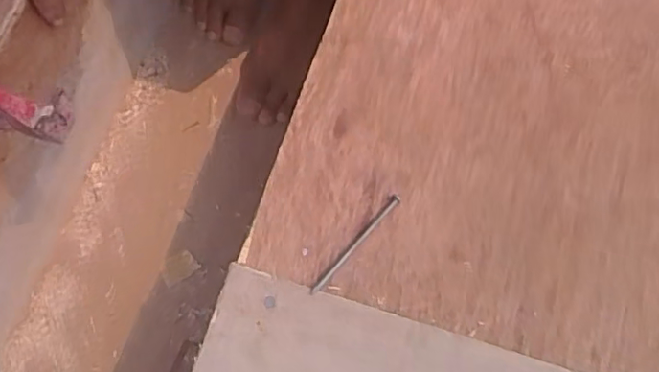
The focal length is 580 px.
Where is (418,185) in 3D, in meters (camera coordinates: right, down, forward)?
(0.054, 0.000, 0.352)

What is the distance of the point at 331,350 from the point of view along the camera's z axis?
1.057 ft

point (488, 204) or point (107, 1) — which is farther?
point (107, 1)

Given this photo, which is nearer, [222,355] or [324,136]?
[222,355]

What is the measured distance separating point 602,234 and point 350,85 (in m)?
0.176

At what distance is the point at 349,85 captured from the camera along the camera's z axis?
14.47 inches

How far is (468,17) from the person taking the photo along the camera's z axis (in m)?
0.382

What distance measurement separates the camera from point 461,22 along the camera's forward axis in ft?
1.249

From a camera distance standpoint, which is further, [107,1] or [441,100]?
[107,1]

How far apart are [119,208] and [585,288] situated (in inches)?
15.88

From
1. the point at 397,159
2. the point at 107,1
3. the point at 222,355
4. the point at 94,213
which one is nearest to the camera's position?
the point at 222,355

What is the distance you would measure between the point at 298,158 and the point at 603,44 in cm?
21.2

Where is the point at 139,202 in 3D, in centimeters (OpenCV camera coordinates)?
(-17.8, 1.6, 54.4)

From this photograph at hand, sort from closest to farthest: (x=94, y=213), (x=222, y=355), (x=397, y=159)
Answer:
(x=222, y=355)
(x=397, y=159)
(x=94, y=213)

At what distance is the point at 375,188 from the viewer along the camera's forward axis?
349 mm

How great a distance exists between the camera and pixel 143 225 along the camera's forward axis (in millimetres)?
538

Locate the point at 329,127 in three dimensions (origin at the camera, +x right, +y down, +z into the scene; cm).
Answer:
(0.0, -3.6, 35.8)

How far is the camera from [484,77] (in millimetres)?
372

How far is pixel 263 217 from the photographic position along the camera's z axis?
0.345 metres

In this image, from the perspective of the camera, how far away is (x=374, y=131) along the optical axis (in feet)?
1.182

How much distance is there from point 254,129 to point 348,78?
0.208m

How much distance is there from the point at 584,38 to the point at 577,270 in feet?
0.499

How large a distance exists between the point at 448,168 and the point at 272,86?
0.830ft
